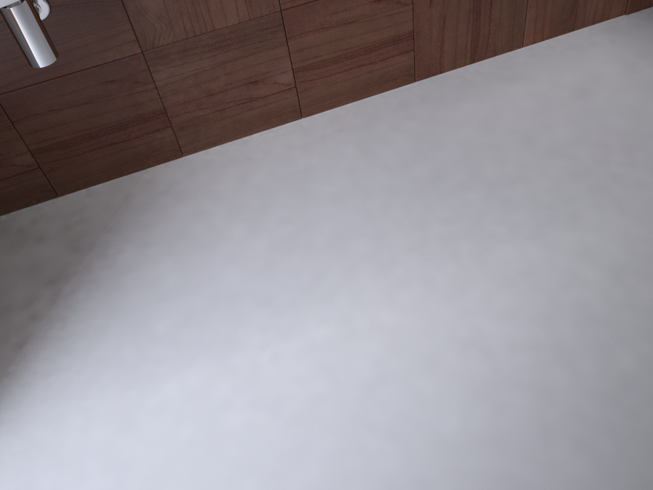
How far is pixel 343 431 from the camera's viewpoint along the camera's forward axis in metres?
1.22

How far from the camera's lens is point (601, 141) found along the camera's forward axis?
1.58 meters

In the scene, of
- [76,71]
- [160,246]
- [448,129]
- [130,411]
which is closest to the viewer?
[130,411]

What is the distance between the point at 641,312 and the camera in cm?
129

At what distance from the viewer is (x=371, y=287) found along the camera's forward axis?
4.61ft

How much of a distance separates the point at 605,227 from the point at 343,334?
23.6 inches

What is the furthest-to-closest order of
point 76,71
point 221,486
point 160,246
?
point 160,246 > point 76,71 > point 221,486

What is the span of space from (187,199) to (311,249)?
35 cm

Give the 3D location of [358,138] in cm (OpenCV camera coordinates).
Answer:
(8, -26, 168)

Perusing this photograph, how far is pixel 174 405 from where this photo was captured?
130 cm

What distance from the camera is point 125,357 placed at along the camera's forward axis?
4.51 feet

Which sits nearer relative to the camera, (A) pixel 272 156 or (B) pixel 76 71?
(B) pixel 76 71

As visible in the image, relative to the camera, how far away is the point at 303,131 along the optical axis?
5.66 ft

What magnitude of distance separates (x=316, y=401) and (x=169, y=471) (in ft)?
0.93

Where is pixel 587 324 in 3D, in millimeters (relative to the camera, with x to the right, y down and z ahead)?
(497, 151, 1291)

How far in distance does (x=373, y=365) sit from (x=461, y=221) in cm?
39

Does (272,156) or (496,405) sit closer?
(496,405)

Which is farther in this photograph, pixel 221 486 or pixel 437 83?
pixel 437 83

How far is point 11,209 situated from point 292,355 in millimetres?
825

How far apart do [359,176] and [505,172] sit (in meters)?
0.34

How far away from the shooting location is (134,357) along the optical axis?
1.37 m

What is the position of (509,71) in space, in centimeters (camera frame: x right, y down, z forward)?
(48, -46, 177)

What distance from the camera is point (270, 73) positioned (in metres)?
1.62
